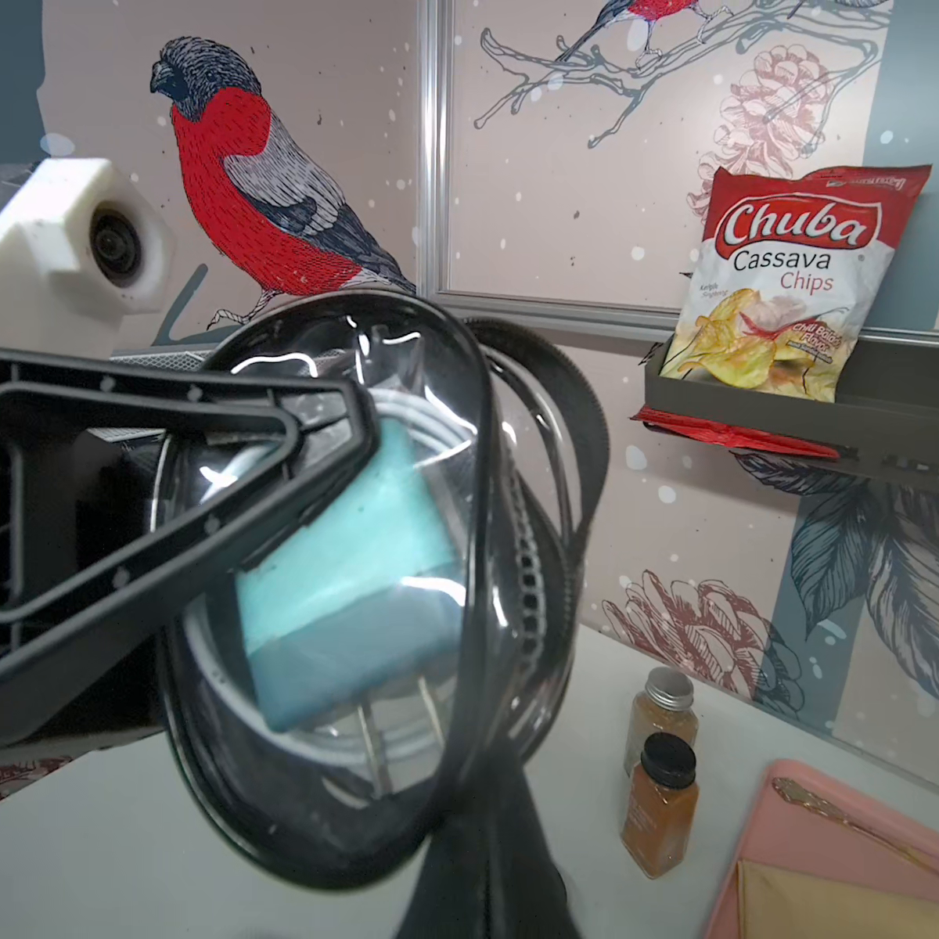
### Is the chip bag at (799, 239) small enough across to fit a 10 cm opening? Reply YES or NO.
NO

